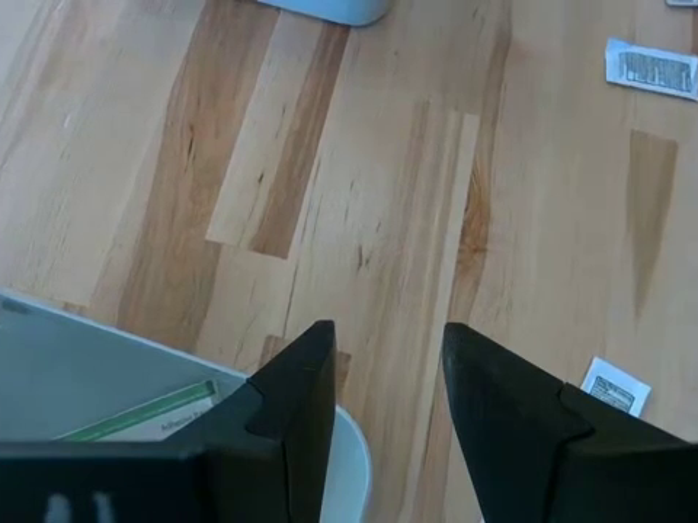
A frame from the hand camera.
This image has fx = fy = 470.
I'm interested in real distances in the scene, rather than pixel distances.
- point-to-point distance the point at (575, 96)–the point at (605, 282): 11.8 centimetres
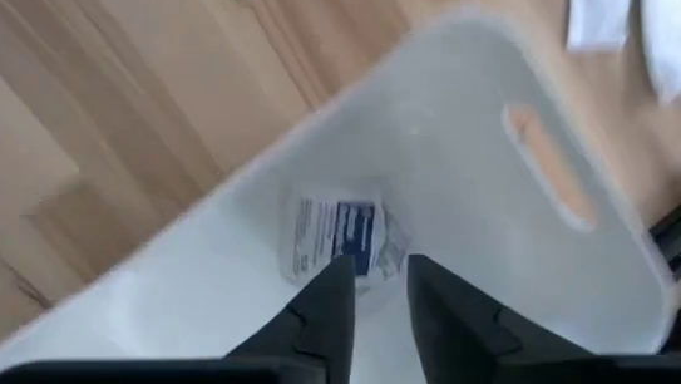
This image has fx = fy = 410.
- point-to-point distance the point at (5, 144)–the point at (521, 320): 21.7 centimetres
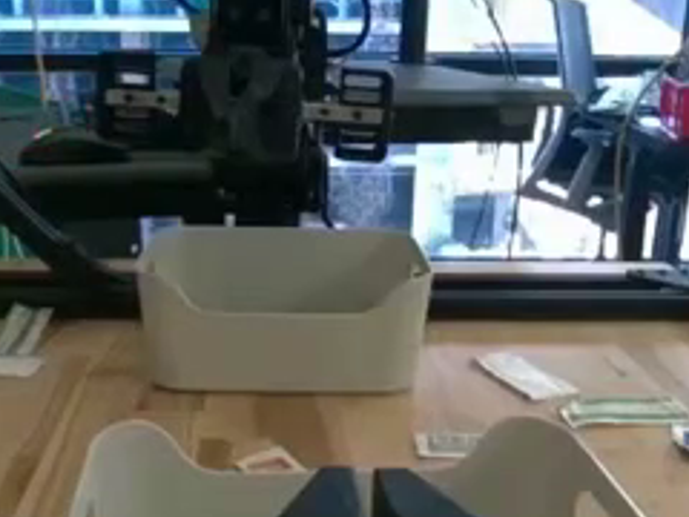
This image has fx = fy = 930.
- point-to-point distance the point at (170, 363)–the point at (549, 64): 335.5 centimetres
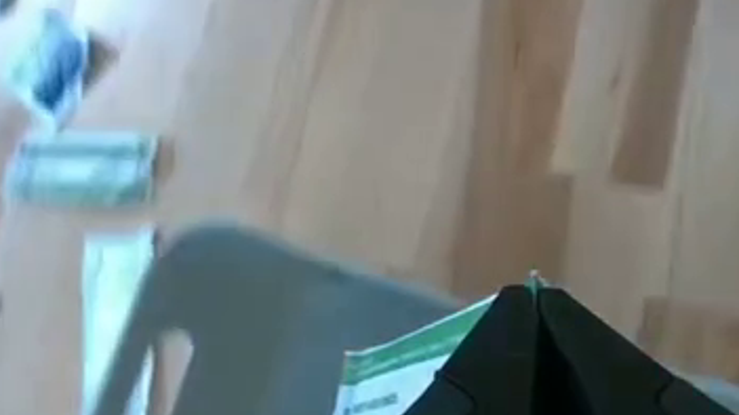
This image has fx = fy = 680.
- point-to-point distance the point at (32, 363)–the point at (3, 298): 3.8 centimetres
